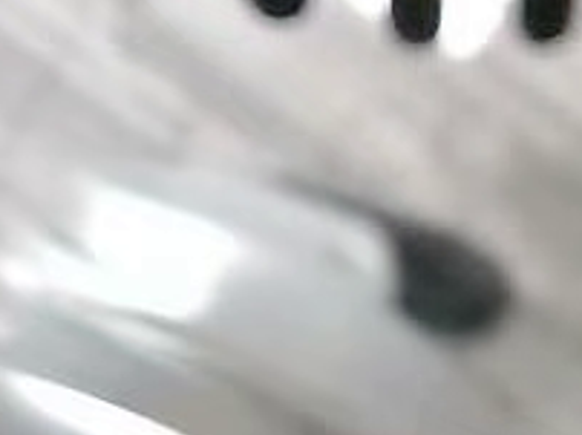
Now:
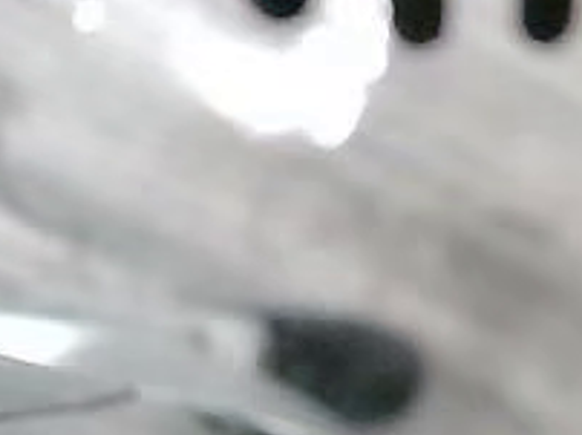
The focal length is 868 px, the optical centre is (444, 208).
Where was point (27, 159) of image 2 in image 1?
[167, 29]
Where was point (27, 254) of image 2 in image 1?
[158, 114]
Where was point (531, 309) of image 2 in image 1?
out of view
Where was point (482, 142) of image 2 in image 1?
out of view
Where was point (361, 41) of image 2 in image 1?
out of view
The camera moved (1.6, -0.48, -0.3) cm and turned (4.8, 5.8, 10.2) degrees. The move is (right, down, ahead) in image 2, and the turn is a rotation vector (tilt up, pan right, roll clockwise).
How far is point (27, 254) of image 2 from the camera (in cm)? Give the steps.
Same point in image 1: (158, 114)
Lens distortion: small
Corrected for the turn = (158, 114) rotated by (-4.8, -5.8, -10.2) degrees = (52, 246)
Shift in x = 52 - 27 = 25 px
Pixels from centre = 52 - 444 = -392 px
Depth = (focal length * move right - pixels from centre * move ahead) / shift = (868 * 1.6 - (-392) * (-0.3)) / 25 = (1388.8 - 117.6) / 25 = 1271.2 / 25 = 50.8 cm
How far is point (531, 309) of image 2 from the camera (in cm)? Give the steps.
Same point in image 1: out of view, so can't triangulate
Depth by eye ~ 56.1 cm
